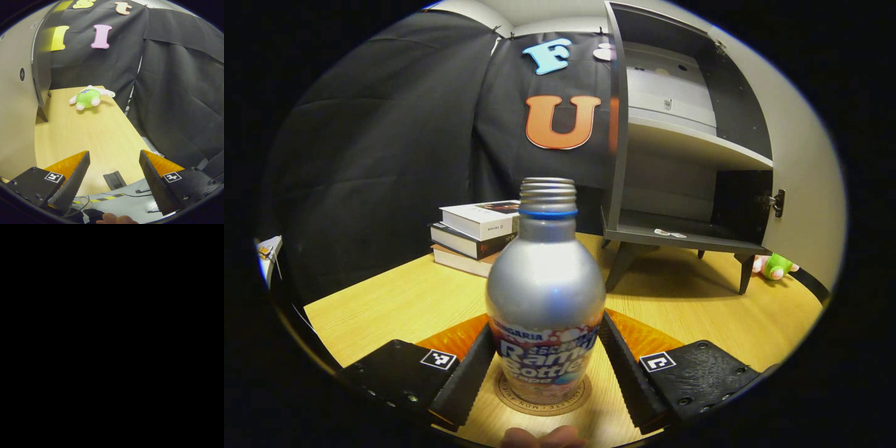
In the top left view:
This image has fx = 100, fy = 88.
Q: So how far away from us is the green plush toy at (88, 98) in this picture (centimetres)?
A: 46.8 centimetres
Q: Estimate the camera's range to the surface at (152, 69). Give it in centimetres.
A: 78.4 centimetres
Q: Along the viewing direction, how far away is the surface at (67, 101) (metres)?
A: 0.567 metres
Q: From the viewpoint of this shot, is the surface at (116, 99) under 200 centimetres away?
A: Yep
